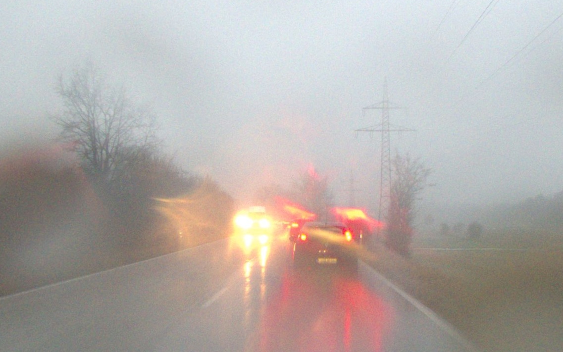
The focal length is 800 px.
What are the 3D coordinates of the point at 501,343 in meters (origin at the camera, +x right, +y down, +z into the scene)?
(2.79, 2.02, 9.90)

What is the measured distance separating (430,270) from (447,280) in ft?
11.1

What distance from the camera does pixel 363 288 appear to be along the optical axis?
19365 mm

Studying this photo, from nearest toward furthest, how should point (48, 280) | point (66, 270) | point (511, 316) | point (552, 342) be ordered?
point (552, 342)
point (511, 316)
point (48, 280)
point (66, 270)

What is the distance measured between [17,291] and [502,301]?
9.81 metres

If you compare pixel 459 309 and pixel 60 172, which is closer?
pixel 459 309

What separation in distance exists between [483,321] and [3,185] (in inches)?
2915

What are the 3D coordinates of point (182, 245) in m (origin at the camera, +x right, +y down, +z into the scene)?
(-5.09, 3.45, 41.86)

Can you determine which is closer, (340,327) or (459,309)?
(459,309)

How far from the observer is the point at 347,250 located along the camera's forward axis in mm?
19458

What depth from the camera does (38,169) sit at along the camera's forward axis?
7979cm

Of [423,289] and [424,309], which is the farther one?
[423,289]

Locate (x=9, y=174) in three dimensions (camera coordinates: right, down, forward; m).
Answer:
(-26.40, -0.07, 79.65)

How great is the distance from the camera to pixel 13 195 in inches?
3136

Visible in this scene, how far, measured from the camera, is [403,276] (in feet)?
69.8

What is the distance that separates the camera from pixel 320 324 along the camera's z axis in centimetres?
1927

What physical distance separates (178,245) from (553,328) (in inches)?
1277

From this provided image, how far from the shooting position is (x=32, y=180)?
3138 inches

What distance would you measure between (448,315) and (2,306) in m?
8.05

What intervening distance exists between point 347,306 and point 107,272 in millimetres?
7241

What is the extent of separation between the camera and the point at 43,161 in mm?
79998

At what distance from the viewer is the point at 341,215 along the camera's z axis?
64.0ft

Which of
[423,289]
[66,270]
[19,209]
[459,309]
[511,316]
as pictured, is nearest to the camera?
[511,316]
